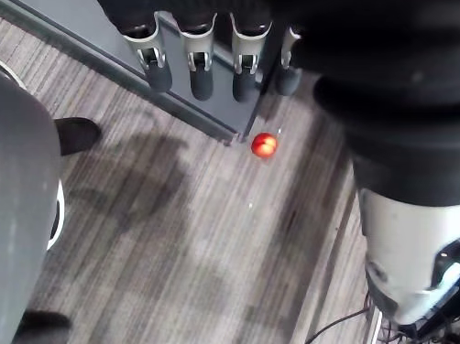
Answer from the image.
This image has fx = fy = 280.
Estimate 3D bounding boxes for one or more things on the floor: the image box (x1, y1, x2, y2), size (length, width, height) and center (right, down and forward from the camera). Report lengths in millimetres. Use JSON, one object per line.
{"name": "red ball", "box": [251, 133, 278, 158], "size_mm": [54, 46, 46], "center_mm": [77, -62, 663]}

